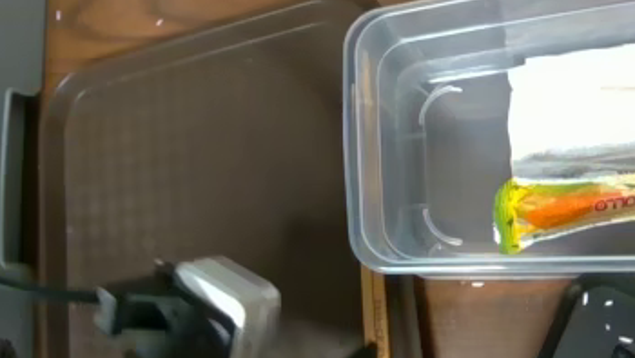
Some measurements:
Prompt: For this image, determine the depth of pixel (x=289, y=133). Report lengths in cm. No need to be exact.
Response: The depth at pixel (x=289, y=133) is 42 centimetres.

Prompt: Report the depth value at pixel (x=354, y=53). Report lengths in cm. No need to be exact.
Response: The camera is separated from pixel (x=354, y=53) by 30 centimetres.

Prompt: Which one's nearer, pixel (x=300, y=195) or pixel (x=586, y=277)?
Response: Checking pixel (x=300, y=195) against pixel (x=586, y=277), the one with less depth is pixel (x=586, y=277).

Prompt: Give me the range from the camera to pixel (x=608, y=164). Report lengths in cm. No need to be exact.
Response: The distance from the camera to pixel (x=608, y=164) is 32 centimetres.

